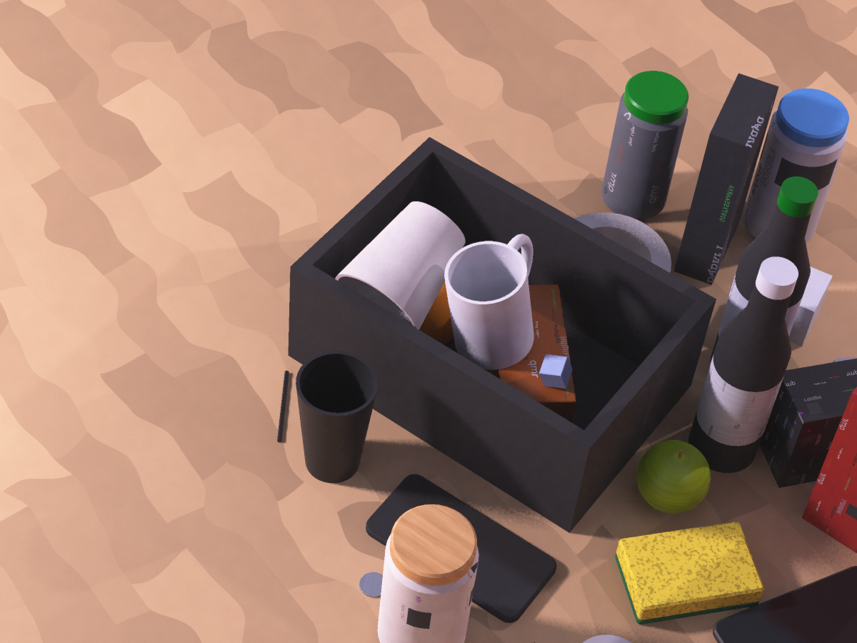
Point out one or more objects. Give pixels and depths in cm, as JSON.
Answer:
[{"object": "jar", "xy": [428, 577], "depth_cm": 138.4}, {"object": "coin", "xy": [371, 584], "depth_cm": 153.3}]

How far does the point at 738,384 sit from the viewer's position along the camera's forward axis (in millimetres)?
1540

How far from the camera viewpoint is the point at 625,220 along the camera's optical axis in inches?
70.12

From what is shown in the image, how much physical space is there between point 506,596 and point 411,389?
7.62 inches

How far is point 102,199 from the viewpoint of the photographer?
1782mm

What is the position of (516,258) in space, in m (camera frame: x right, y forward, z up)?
(0.073, 1.558, 0.051)

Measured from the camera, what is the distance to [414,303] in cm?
155.2

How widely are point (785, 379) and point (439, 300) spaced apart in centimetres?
30.4

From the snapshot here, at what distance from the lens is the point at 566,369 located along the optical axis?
61.82 inches

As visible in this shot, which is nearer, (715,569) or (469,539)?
(469,539)

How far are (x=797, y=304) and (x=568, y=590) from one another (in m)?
0.315

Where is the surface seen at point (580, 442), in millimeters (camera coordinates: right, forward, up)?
(120, 1492, -96)

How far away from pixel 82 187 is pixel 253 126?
0.596 ft

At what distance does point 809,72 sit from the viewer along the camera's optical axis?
1.968 meters

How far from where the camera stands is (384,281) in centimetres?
154.3

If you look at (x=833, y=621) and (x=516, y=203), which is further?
(x=516, y=203)

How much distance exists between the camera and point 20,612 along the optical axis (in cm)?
149.6
